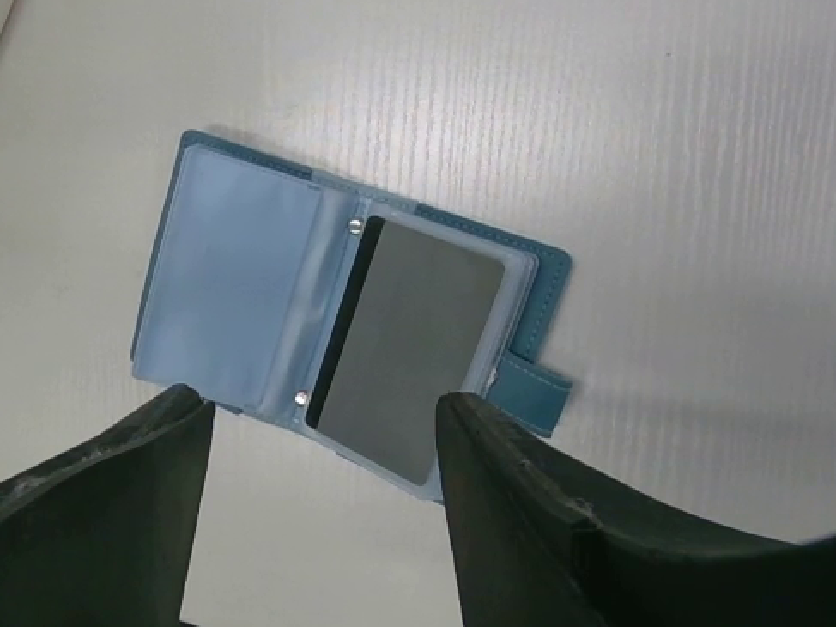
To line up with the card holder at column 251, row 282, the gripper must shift left.
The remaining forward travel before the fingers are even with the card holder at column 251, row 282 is 9.5 centimetres.
